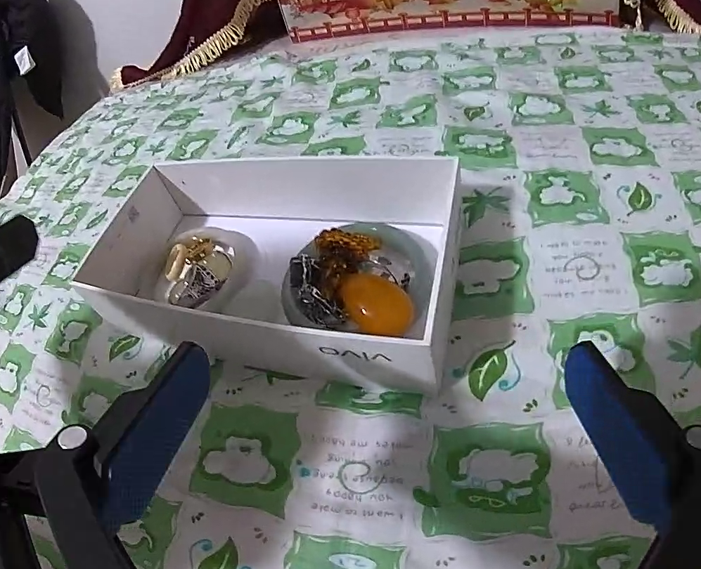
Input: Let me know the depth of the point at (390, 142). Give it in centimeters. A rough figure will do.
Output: ~27 centimeters
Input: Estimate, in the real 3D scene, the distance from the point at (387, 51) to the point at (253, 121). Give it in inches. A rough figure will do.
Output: ~6 inches
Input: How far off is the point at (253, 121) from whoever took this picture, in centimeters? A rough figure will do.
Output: ~33 centimeters
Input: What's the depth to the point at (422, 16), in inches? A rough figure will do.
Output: ~16 inches
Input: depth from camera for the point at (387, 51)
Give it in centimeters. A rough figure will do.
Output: ~36 centimeters
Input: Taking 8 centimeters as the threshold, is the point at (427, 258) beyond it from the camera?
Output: yep
